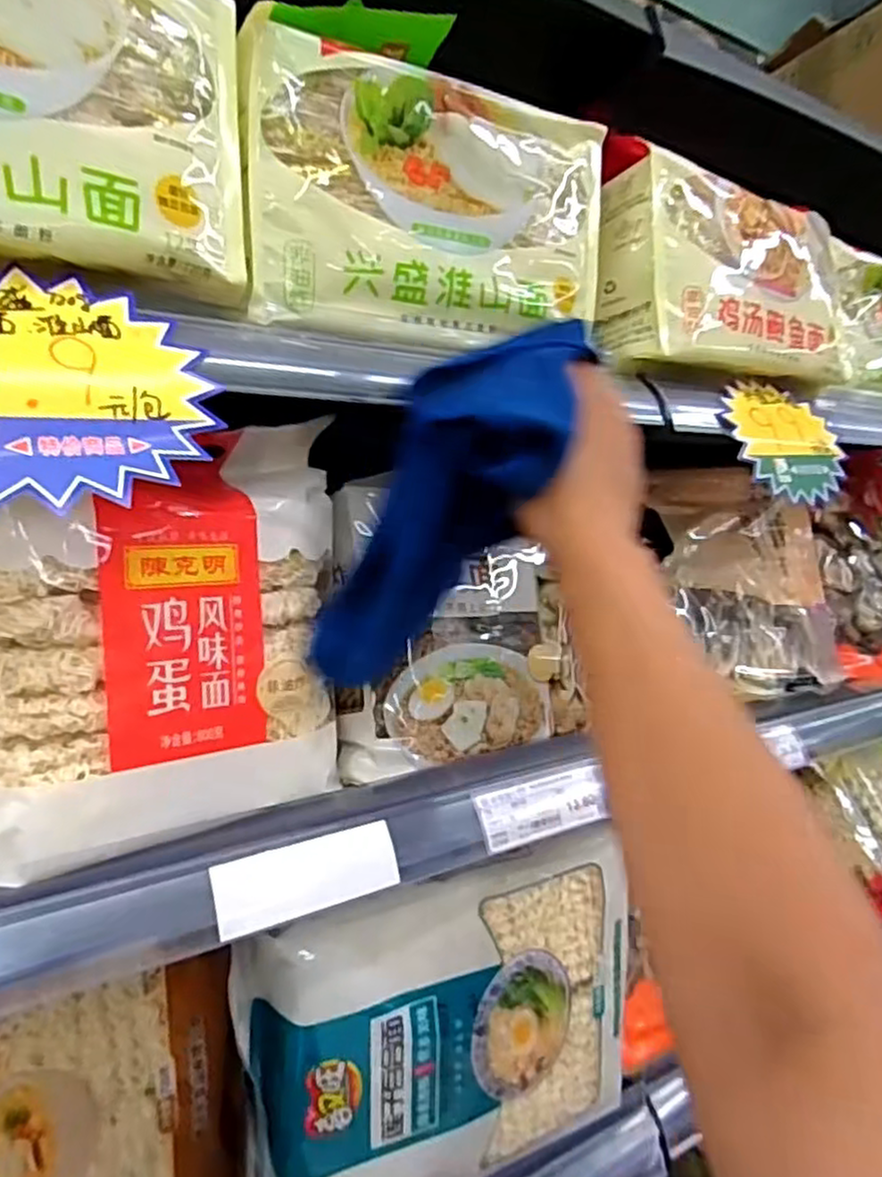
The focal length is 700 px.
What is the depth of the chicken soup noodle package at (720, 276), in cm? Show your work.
Endpoints: (597, 298), (839, 300)
True size ≈ 19.1 cm
Size in the image = √((839 - 597)² + (300 - 298)²) = 242 px
Depth = focal length · true size / size in the image = 700 · 19.1 / 242 = 55.2 cm
